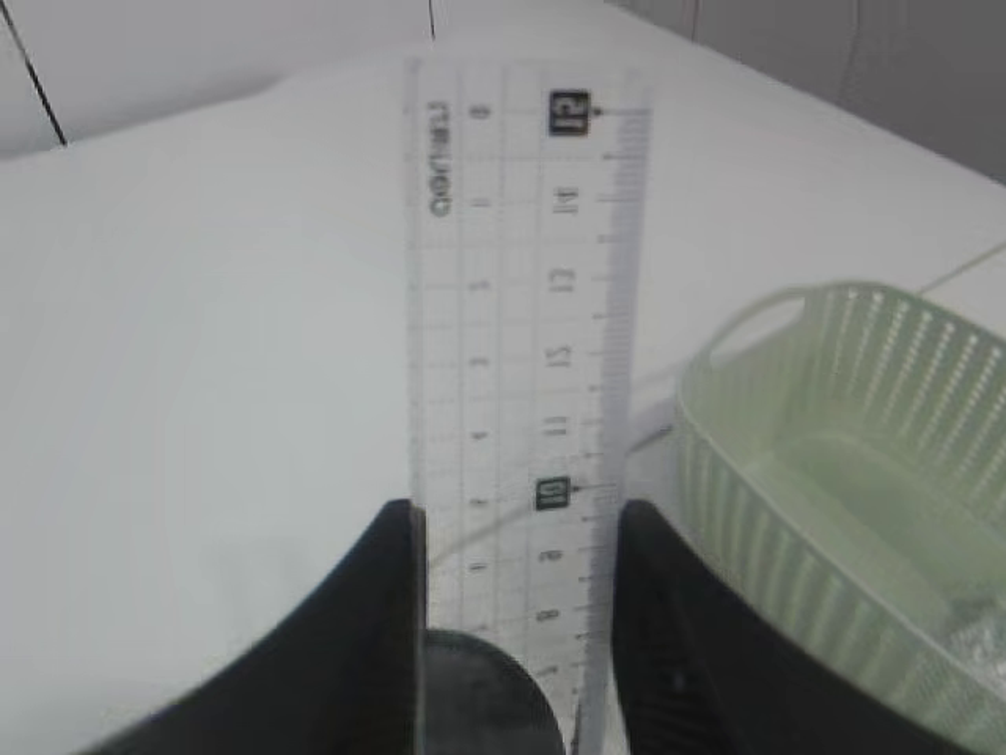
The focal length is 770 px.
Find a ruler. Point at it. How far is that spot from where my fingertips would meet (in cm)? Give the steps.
Where the fingertips would meet: pixel (518, 555), depth ≈ 12.0 cm
Ruler: pixel (525, 153), depth ≈ 10.7 cm
Forward = object depth - fingertip depth = 10.7 - 12.0 = -1.3 cm
Right of the fingertips ≈ 0.1 cm
Down from the fingertips ≈ -5.9 cm
Total distance = √(forward² + right² + down²) = √((-1.3)² + 0.1² + (-5.9)²) = 6.0 cm
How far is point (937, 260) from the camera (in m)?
0.552
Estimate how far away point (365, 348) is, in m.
0.501
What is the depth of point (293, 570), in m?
0.382
